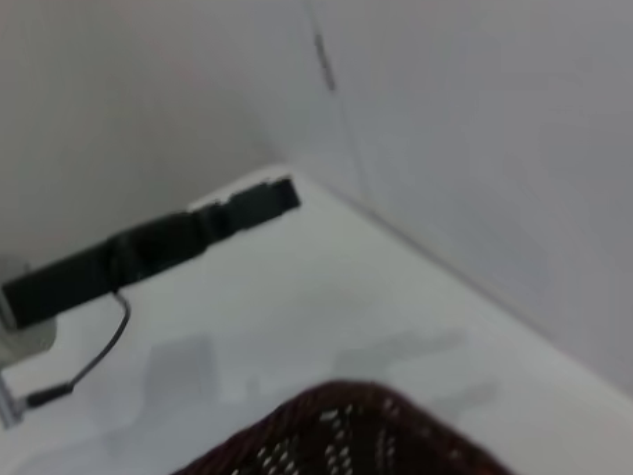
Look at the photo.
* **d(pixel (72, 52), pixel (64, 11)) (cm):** 5
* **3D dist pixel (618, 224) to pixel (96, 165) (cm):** 80
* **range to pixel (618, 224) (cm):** 42
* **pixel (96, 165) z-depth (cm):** 108
